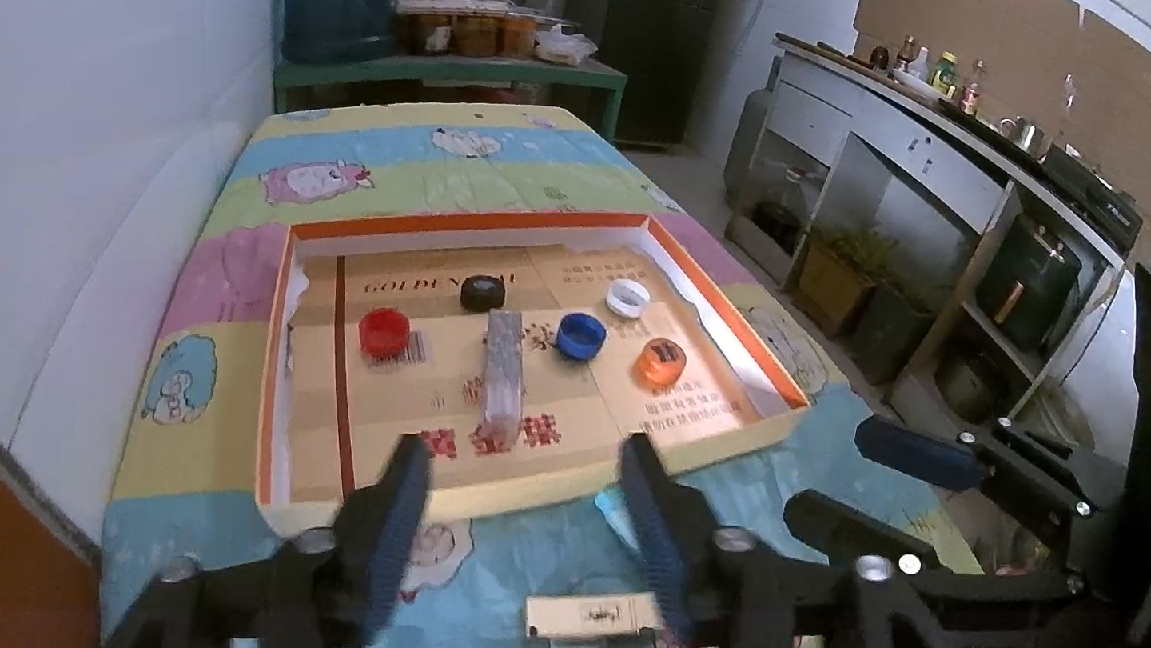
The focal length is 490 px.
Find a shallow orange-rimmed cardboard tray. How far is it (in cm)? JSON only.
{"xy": [271, 368], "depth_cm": 22.8}
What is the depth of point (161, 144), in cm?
28.9
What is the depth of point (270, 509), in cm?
16.7
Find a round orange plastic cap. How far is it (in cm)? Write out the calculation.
Pixel: (661, 362)
Edges: (645, 389), (675, 342)
Size in the image = √((675 − 645)² + (389 − 342)²) = 56 px
Real size ≈ 3.6 cm
Distance = focal length × real size / size in the image = 490 × 3.6 / 56 = 31.5 cm
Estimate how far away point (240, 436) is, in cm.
22.3
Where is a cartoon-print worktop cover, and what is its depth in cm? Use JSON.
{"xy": [391, 152], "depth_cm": 53.5}
